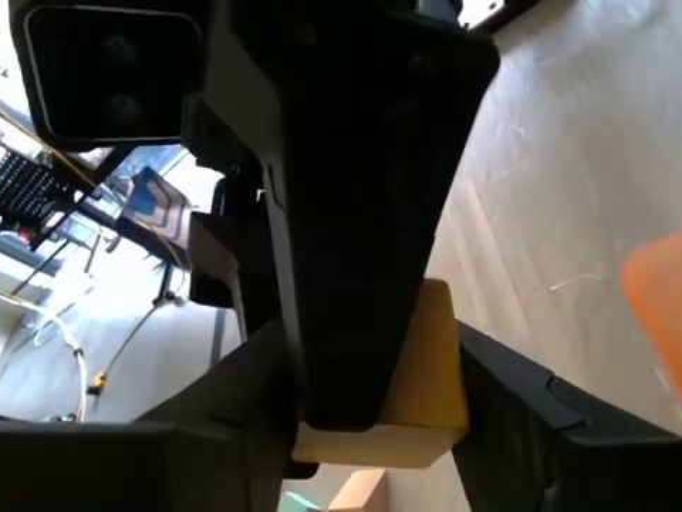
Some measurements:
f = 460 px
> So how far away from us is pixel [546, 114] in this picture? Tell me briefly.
Pixel [546, 114] has a depth from the camera of 401 millimetres.
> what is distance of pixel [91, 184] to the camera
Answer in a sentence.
From where the picture was taken, pixel [91, 184] is about 2085 millimetres away.
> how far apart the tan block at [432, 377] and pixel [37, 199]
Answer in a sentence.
From the tan block at [432, 377] to pixel [37, 199] it is 2524 millimetres.
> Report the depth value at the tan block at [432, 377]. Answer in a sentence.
The picture puts the tan block at [432, 377] at a depth of 83 millimetres.
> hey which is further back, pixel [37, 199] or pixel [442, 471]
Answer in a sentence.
In terms of distance to the camera, between pixel [37, 199] and pixel [442, 471] the larger belongs to pixel [37, 199].
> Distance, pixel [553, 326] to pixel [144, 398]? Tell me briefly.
The distance of pixel [553, 326] from pixel [144, 398] is about 2458 millimetres.
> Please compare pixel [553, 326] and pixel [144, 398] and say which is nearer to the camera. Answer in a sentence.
Comparing pixel [553, 326] and pixel [144, 398], the smaller distance from the camera belongs to pixel [553, 326].
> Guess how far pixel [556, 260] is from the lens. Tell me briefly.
Looking through the camera, pixel [556, 260] is about 329 millimetres away.
